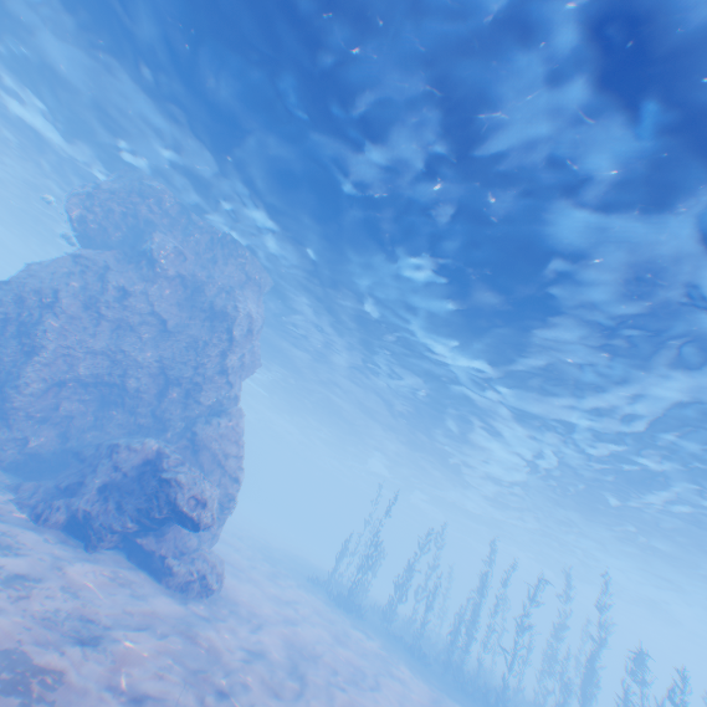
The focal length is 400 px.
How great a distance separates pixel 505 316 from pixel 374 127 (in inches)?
312

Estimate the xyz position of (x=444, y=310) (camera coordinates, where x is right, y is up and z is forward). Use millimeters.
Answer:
(3680, 1787, 16077)

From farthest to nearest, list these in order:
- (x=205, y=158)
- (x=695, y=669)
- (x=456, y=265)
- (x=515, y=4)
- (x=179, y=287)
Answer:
(x=695, y=669), (x=179, y=287), (x=205, y=158), (x=456, y=265), (x=515, y=4)

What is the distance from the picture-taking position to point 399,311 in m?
17.8

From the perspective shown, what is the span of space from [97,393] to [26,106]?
572 inches

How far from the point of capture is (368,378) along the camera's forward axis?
26921 millimetres

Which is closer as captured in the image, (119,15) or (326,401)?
(119,15)

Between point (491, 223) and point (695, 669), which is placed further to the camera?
point (695, 669)

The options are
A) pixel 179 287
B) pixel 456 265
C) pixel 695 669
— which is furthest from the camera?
pixel 695 669

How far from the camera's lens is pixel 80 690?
234 inches

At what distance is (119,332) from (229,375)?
4.64 metres

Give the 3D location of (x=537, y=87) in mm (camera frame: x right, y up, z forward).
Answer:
(3755, 5439, 7999)

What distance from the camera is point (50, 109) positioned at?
58.5ft

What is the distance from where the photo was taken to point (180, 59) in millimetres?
11815

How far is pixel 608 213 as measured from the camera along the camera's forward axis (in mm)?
9479

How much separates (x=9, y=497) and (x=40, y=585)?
5.03 metres

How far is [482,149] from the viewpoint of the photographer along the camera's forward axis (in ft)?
31.7

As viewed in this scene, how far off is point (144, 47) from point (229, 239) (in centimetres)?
827

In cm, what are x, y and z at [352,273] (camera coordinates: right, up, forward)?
(-5, 346, 1713)

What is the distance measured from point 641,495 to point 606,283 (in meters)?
16.5

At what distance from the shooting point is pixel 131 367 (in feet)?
51.6

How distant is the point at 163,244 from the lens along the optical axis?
17064 millimetres

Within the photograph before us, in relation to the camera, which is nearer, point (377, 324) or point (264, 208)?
point (264, 208)
